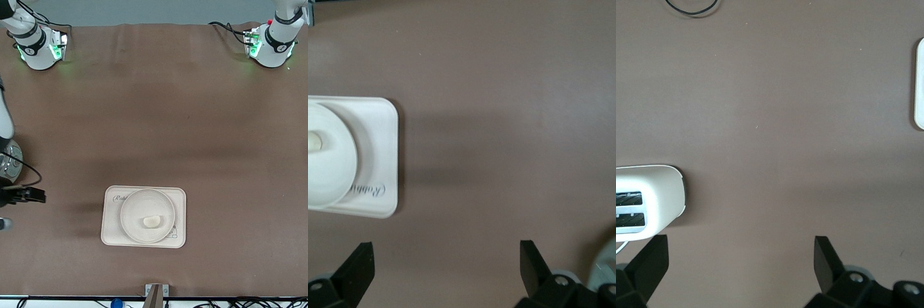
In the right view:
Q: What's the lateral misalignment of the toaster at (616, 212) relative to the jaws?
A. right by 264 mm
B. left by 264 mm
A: B
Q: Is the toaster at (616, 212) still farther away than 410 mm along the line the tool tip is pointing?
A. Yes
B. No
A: B
